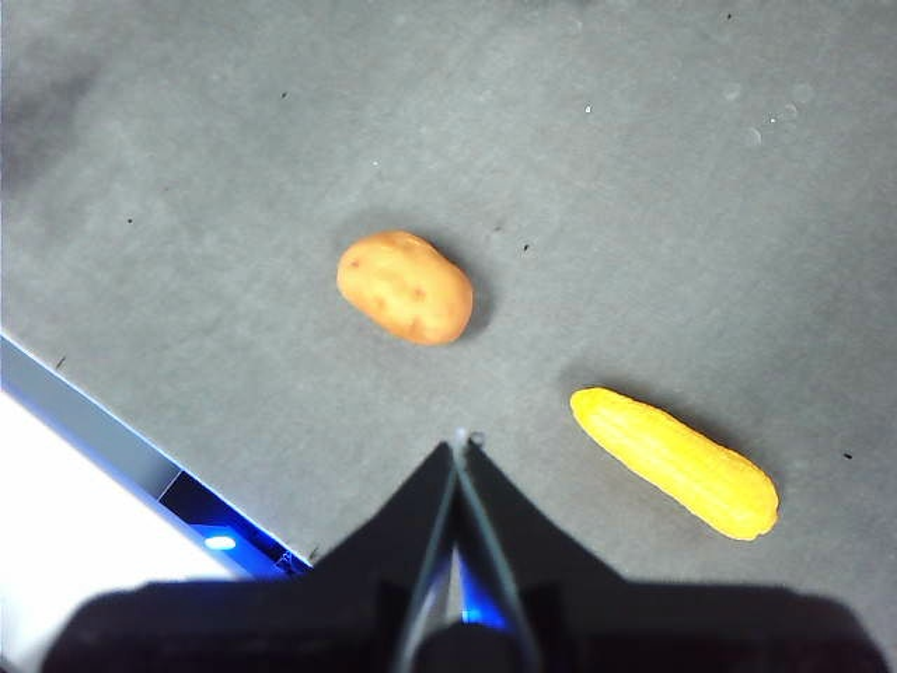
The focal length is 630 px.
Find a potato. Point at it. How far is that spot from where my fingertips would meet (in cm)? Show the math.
Where the fingertips would meet: at (464, 485), depth ~ 12.3 cm
Potato: at (394, 276), depth ~ 38.5 cm
Forward = object depth - fingertip depth = 38.5 - 12.3 = 26.2 cm
Right of the fingertips ~ -4.1 cm
Down from the fingertips ~ -6.5 cm
Total distance = sqrt(forward**2 + right**2 + down**2) = sqrt(26.2**2 + (-4.1)**2 + (-6.5)**2) = 27.3 cm
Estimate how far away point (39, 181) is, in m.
0.46
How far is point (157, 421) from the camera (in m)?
0.42
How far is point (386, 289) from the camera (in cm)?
38.5
